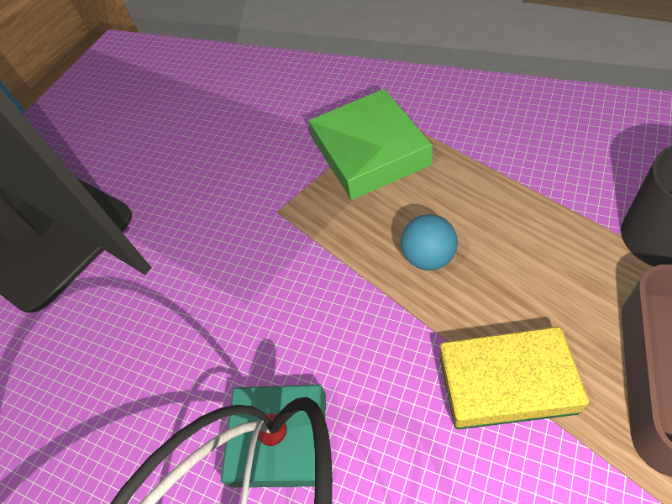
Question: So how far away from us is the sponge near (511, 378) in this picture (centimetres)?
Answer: I'd say 41.5 cm.

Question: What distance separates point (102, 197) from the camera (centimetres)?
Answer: 64.5 cm or so.

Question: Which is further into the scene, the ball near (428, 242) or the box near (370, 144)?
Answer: The box is further.

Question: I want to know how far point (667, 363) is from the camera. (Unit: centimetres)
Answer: Depth: 43.0 cm.

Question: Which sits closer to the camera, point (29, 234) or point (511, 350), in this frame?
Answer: point (511, 350)

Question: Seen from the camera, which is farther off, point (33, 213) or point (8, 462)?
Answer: Point (33, 213) sits farther back.

